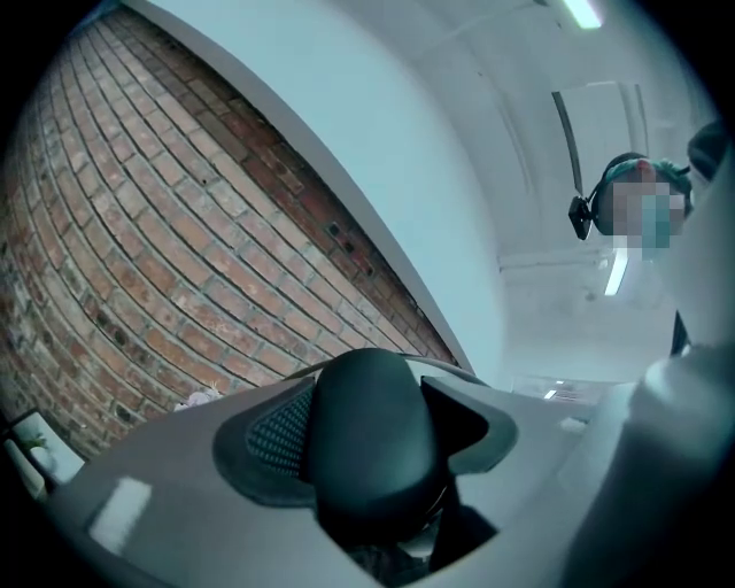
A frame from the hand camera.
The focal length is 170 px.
Depth to the rounded black knob at (x=368, y=442), please. Measure in cm. 5.8 centimeters
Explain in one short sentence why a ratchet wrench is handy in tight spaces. It can keep turning a fastener with short back-and-forth strokes, without being lifted off and reset.
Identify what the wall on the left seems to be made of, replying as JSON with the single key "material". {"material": "brick"}
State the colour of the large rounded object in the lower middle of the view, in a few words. Black or very dark
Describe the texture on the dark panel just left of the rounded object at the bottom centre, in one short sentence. It has a fine grid of small dots, like a mesh.
